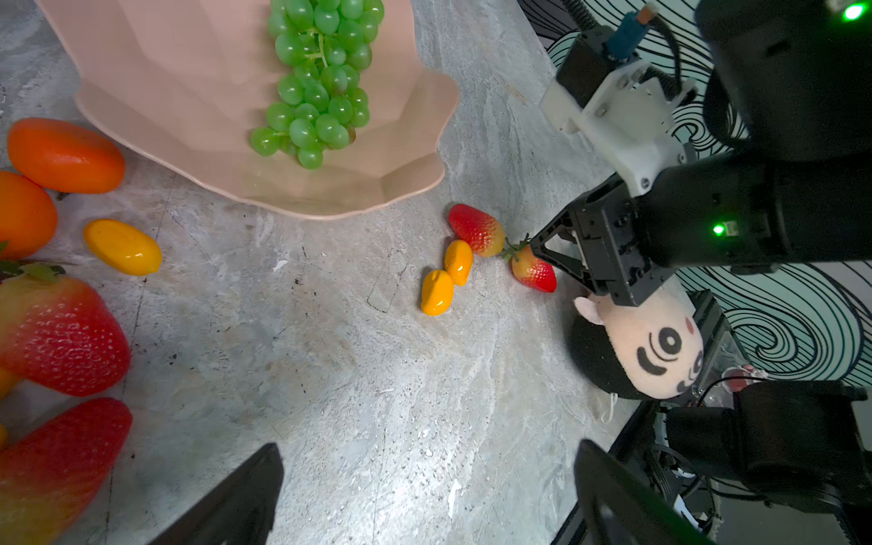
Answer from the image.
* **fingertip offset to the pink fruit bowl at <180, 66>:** Left by 6.6 inches, up by 4.6 inches, forward by 7.4 inches.
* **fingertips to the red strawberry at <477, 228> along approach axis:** 8.3 inches.
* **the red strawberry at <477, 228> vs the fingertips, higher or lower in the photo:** Higher.
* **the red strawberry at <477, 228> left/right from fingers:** Right by 1.9 inches.
